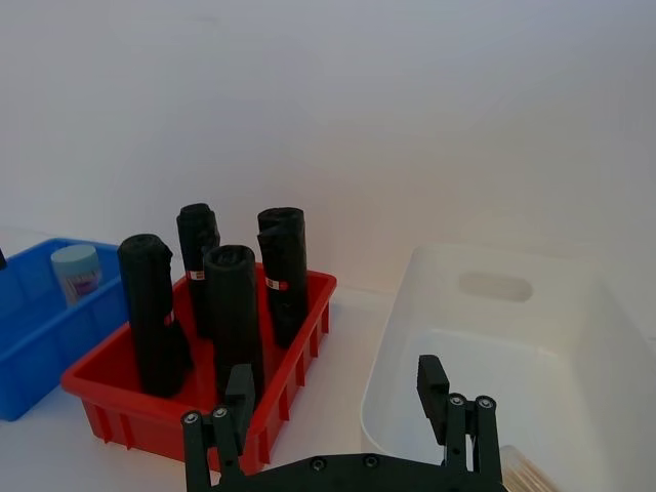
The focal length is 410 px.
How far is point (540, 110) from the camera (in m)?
0.432
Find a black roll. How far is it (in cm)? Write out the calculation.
Position in the image: (162, 354)
Edges: (129, 320), (172, 312)
Size in the image = sqrt((172 - 129)**2 + (320 - 312)**2) = 44 px
Actual size ~ 3.6 cm
Depth = focal length * actual size / size in the image = 410 * 3.6 / 44 = 33.5 cm
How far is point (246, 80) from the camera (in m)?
0.517
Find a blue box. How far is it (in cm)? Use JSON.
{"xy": [46, 335], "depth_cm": 38.6}
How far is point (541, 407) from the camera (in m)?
0.387
